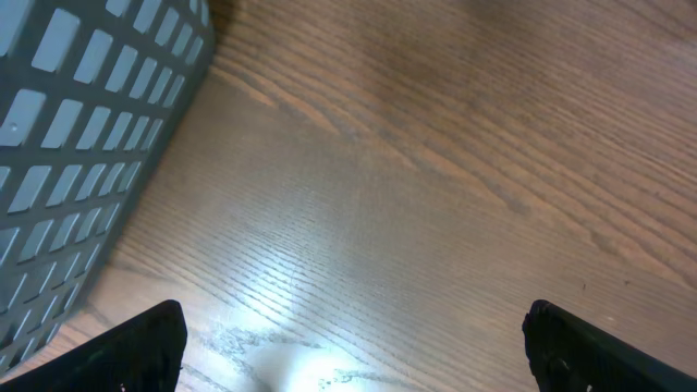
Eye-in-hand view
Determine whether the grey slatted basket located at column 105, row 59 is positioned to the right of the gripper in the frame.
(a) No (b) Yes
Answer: a
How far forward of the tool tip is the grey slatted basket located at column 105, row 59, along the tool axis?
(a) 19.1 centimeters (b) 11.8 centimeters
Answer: b
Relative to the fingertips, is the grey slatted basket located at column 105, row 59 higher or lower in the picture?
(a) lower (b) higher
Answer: b
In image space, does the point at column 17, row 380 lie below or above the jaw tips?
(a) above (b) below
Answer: b
